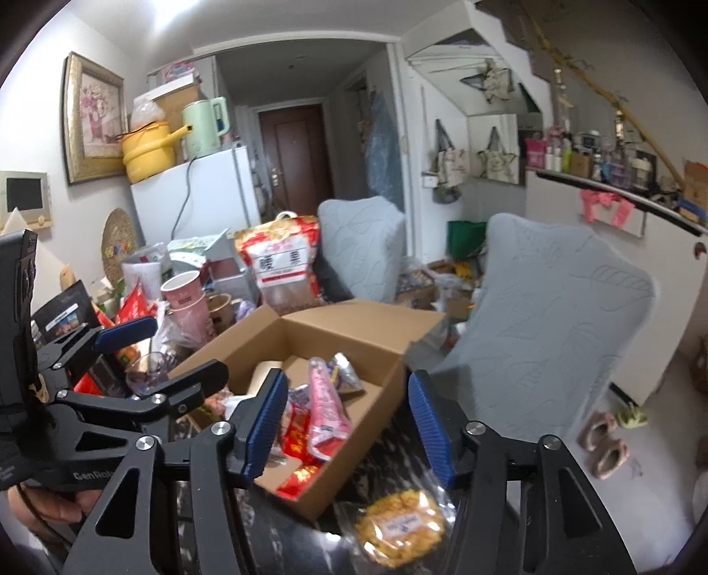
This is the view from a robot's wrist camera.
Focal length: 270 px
(1) What's the z-distance of the surface at column 183, row 234 from the camera?
A) 0.911 m B) 1.304 m
Solution: A) 0.911 m
(2) Say which is more distant from the camera: the surface at column 466, row 361 or the surface at column 471, row 263.
A) the surface at column 471, row 263 B) the surface at column 466, row 361
Solution: A) the surface at column 471, row 263
(3) What's the distance from my viewpoint to the surface at column 278, row 511?
A) 0.121 m B) 0.028 m C) 0.059 m D) 0.250 m
Solution: D) 0.250 m
(4) Kindly provide the distance between the surface at column 225, row 333 and the surface at column 466, row 361.
A) 0.296 m B) 1.021 m C) 0.550 m D) 1.896 m
Solution: C) 0.550 m
(5) Estimate the camera's range to the surface at column 225, row 333.
A) 1.538 m B) 0.394 m C) 0.778 m D) 3.037 m
Solution: B) 0.394 m
(6) What's the camera depth reading for the surface at column 340, row 362?
A) 0.254 m B) 0.649 m C) 0.406 m
Solution: C) 0.406 m
